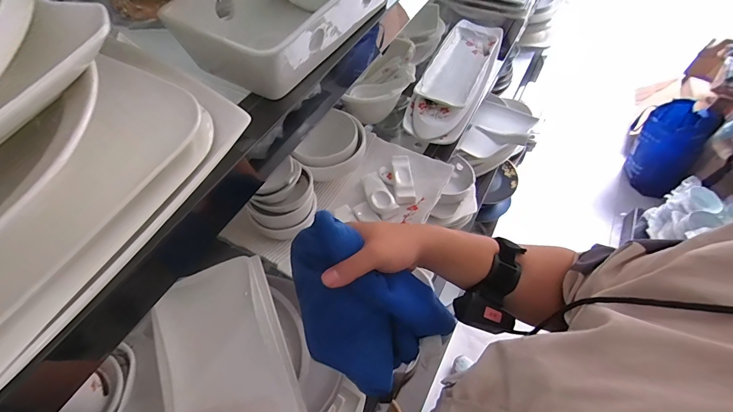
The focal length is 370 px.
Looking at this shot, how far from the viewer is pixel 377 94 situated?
73.5 centimetres

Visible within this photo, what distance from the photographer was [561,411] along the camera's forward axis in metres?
0.236

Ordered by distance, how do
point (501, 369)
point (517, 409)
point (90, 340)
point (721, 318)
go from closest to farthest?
point (721, 318) < point (517, 409) < point (501, 369) < point (90, 340)

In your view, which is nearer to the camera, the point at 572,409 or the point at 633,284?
the point at 572,409

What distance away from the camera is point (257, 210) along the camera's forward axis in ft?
1.826

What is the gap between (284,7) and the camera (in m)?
0.406

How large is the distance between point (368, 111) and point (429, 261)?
432 mm

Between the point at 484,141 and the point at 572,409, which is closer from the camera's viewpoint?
the point at 572,409

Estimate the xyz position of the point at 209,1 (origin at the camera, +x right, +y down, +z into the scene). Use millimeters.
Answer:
(-158, -206, 369)

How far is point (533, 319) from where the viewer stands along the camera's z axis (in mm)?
453

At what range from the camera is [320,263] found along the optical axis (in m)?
0.384

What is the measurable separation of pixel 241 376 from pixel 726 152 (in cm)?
202.7

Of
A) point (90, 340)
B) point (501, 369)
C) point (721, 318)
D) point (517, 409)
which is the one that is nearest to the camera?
point (721, 318)

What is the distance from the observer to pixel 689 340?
0.212 meters

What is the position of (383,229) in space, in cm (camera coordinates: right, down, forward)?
(1.8, 2.5, 38.8)

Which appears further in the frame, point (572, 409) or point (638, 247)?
point (638, 247)

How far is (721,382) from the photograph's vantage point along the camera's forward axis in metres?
0.192

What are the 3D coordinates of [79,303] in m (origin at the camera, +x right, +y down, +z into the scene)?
(-0.195, 0.066, 0.250)

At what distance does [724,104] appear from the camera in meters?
1.607

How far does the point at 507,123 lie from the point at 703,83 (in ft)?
4.634

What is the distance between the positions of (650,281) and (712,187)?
1.765 metres

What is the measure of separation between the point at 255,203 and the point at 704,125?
1.995 meters

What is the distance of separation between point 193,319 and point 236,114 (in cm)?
34.4
